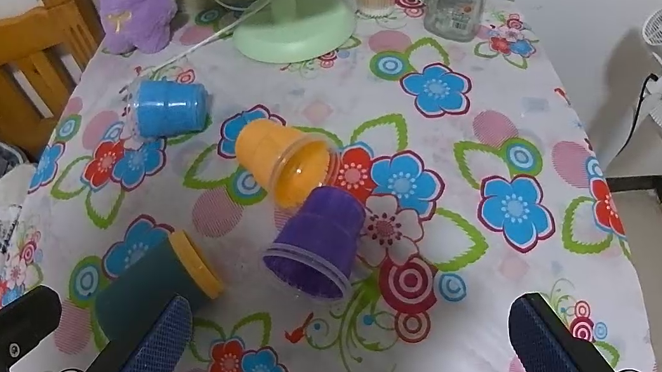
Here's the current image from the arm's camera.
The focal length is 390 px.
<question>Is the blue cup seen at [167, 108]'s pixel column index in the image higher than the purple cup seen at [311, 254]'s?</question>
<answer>no</answer>
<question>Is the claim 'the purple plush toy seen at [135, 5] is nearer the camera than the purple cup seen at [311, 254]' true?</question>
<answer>no</answer>
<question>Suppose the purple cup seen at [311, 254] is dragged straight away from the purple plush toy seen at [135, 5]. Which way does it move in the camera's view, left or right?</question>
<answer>right</answer>
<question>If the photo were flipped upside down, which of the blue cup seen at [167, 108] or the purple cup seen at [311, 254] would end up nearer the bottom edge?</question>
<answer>the blue cup</answer>
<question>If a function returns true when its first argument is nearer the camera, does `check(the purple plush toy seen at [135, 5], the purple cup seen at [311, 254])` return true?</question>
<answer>no</answer>
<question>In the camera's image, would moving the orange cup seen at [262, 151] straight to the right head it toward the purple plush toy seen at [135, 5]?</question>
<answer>no</answer>
